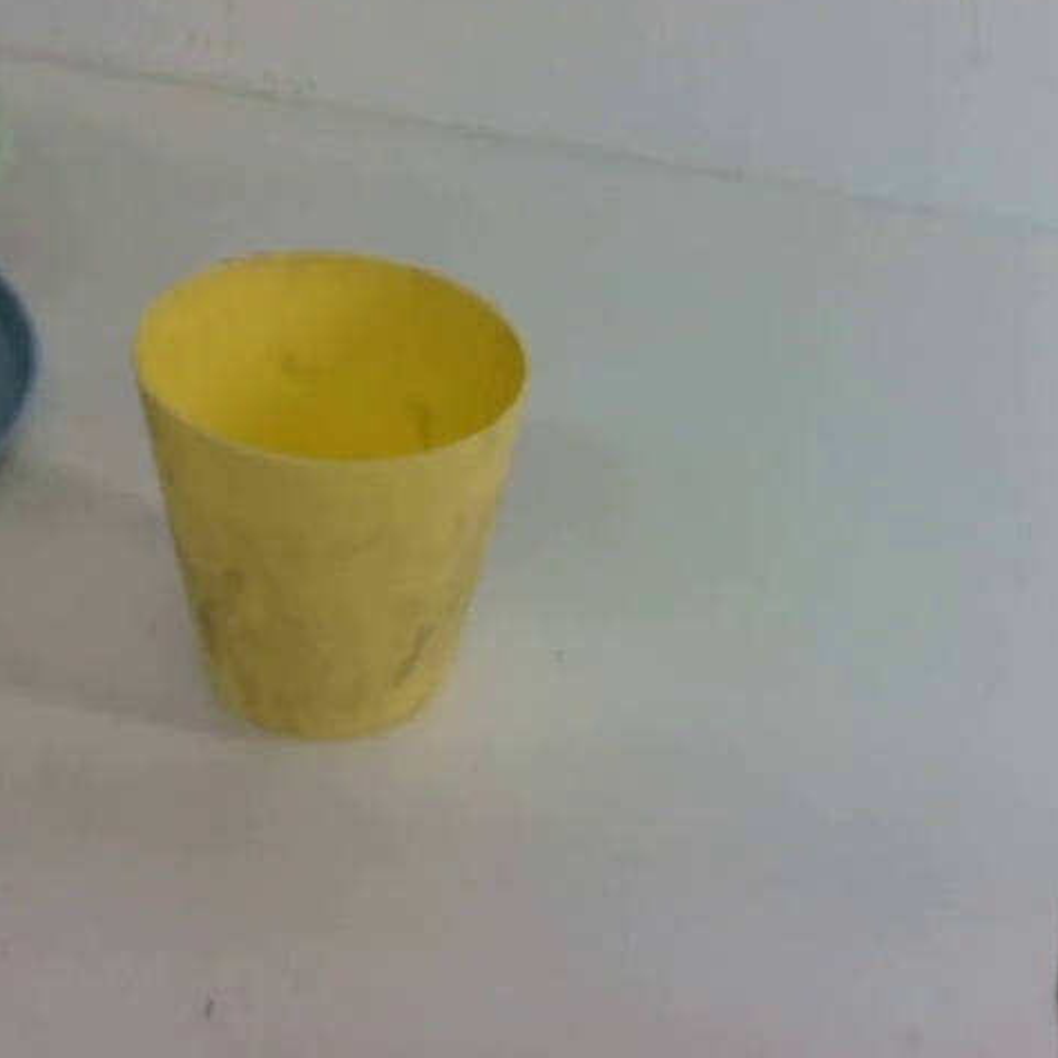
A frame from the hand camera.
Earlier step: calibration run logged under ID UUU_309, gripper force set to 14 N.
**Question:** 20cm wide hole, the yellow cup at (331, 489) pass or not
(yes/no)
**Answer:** yes

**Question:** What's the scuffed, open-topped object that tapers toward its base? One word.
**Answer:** Cup

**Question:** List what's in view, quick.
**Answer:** Yellow cup, part of a round blue object at the left edge, pale surface

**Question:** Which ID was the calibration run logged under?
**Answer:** The calibration run was logged under UUU_309.

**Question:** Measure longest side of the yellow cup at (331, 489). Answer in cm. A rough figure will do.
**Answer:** Roughly 11cm at its longest.

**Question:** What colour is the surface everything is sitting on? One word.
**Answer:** White

